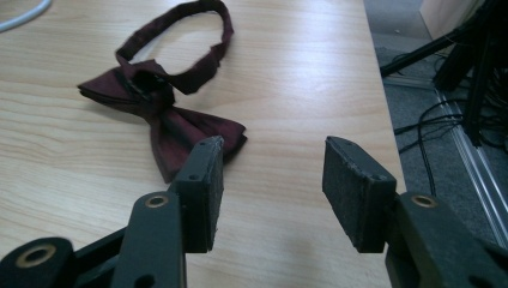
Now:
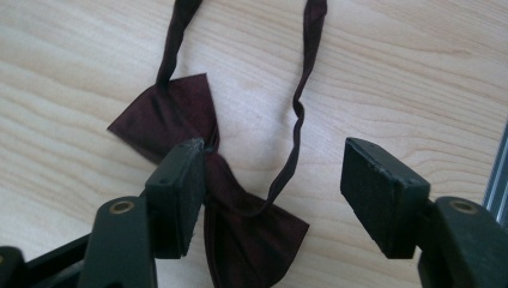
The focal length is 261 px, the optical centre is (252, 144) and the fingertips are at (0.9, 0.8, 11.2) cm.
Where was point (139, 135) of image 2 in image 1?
[104, 92]
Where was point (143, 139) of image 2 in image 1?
[106, 94]
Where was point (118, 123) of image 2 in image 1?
[87, 83]
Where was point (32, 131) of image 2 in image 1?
[14, 113]
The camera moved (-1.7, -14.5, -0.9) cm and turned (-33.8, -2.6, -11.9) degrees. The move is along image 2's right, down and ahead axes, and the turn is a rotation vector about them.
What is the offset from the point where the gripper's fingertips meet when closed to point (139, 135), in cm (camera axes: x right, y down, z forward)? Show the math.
Same point in image 1: (104, 92)
Lens distortion: small
With the camera's turn undone = (104, 92) rotated by (33.8, 2.6, 11.9) degrees = (99, -160)
Disparity in y = -160 − 135 = -295 px
Pixels from centre = -160 − 144 = -304 px
Depth = (focal length × move down − pixels from centre × move ahead) ÷ disparity = (261 × (-14.5) − (-304) × (-0.9)) ÷ (-295) = (-3784.5 − 273.6) ÷ (-295) = -4058.1 ÷ (-295) = 13.8 cm
Right of the camera = (x − centre x) × depth ÷ focal length = (139 − 252) × 13.8 ÷ 261 = -6.0 cm
Down from the camera = (y − centre y) × depth ÷ focal length = (135 − 144) × 13.8 ÷ 261 = -0.5 cm
Offset = (right, down, depth) − fingertips = (-6.0, -0.5, 13.8) − (0.9, 0.8, 11.2) = (-6.9, -1.3, 2.6) cm
Would the fingertips close on that exact spot? no
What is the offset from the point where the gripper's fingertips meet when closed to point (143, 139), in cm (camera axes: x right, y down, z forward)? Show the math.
Same point in image 1: (106, 94)
Lens distortion: small
With the camera's turn undone = (106, 94) rotated by (33.8, 2.6, 11.9) degrees = (102, -155)
Disparity in y = -155 − 139 = -294 px
Pixels from centre = -155 − 144 = -299 px
Depth = (focal length × move down − pixels from centre × move ahead) ÷ disparity = (261 × (-14.5) − (-299) × (-0.9)) ÷ (-294) = (-3784.5 − 269.1) ÷ (-294) = -4053.6 ÷ (-294) = 13.8 cm
Right of the camera = (x − centre x) × depth ÷ focal length = (143 − 252) × 13.8 ÷ 261 = -5.8 cm
Down from the camera = (y − centre y) × depth ÷ focal length = (139 − 144) × 13.8 ÷ 261 = -0.3 cm
Offset = (right, down, depth) − fingertips = (-5.8, -0.3, 13.8) − (0.9, 0.8, 11.2) = (-6.7, -1.1, 2.6) cm
Would the fingertips close on that exact spot? no
